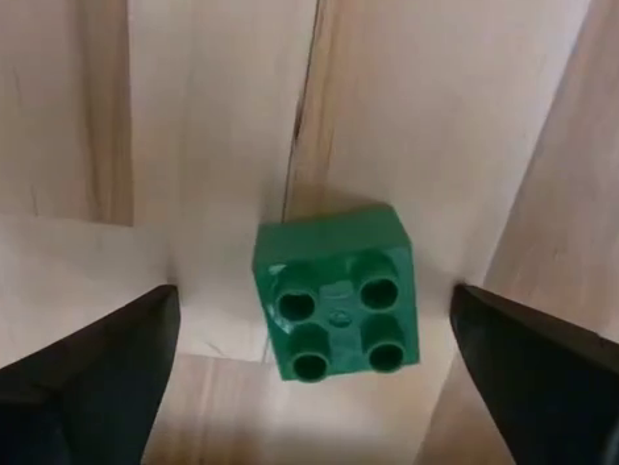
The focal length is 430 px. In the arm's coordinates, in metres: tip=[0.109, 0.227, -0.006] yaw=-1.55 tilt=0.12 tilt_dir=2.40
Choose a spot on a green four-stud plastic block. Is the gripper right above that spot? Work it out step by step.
Green four-stud plastic block: at (339, 293)
Where the gripper would land: (321, 300)
Gap right in the image ≈ 0.002 m
Gap up in the image ≈ 0.015 m
Image right, in the arm's axes = (cos(yaw), sin(yaw)) = (cos(-1.55), sin(-1.55)) = (0.021, -1.000)
Image up, in the arm's axes = (-sin(yaw), cos(yaw)) = (1.000, 0.021)
Move = gap right × image right + gap up × image up = 0.002 × (0.021, -1.000) + 0.015 × (1.000, 0.021) = (0.015, -0.002) m
New position = tip + move = (0.109, 0.227) + (0.015, -0.002) = (0.124, 0.225) m
Length of the move = √(0.015² + (-0.002)²) = 0.015 m
Lined up (within 0.02 m)? 0.015 < 0.02, so yes
